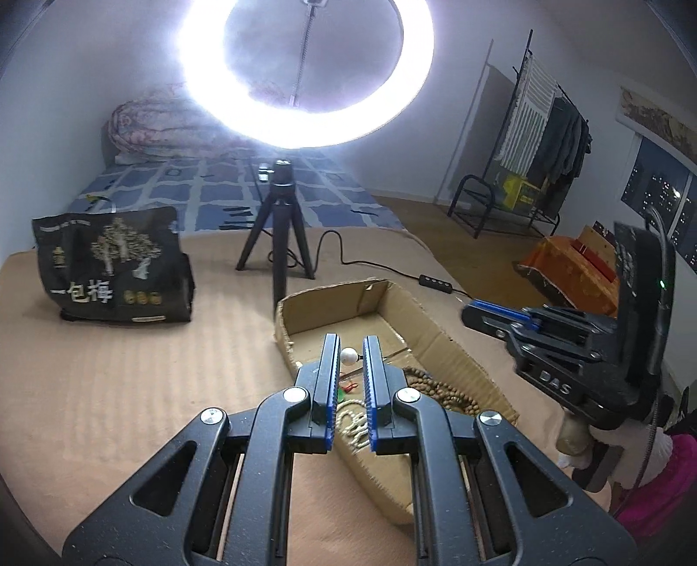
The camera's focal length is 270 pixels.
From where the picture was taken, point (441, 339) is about 12.3 inches away.
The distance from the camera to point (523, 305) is 47.8 inches.
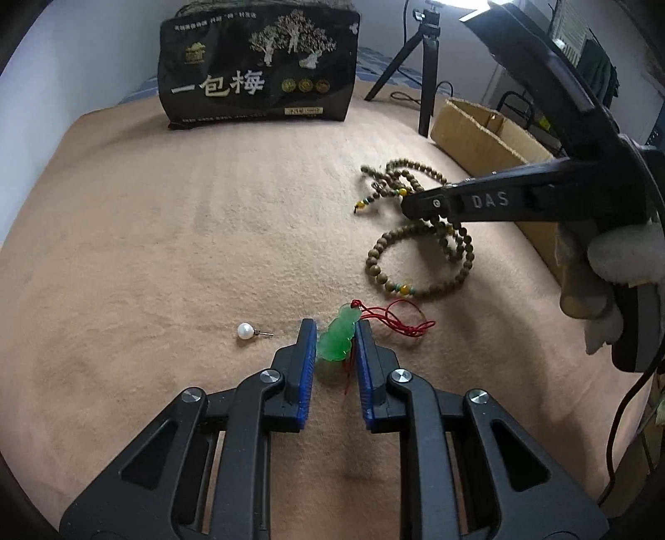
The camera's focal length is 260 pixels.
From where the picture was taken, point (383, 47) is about 46.6 inches away.
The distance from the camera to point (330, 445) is 3.9 inches.
